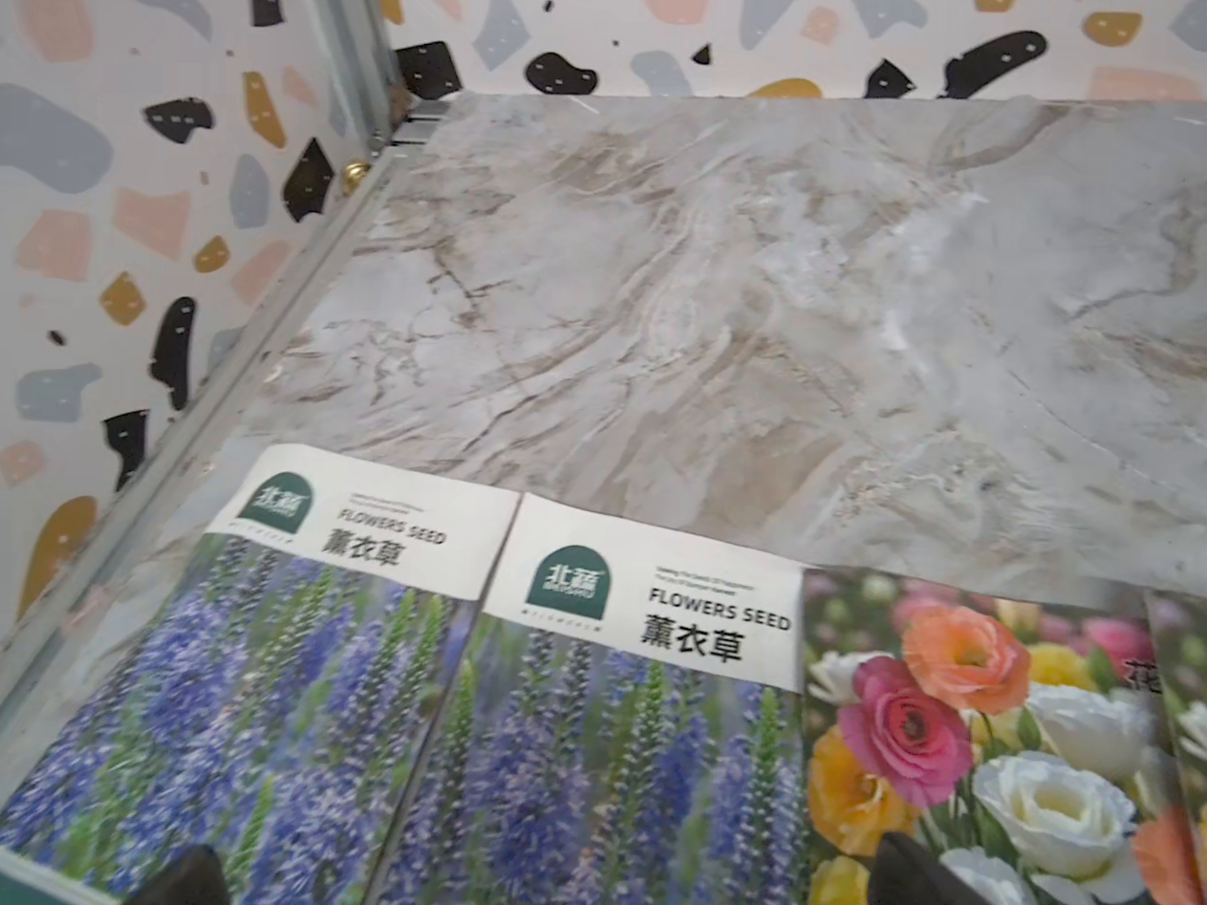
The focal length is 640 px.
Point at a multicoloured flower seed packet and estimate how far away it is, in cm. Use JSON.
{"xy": [985, 732], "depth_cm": 16.9}
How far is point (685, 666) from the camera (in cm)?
18.9
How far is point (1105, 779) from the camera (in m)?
0.161
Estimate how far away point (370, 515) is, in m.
0.232
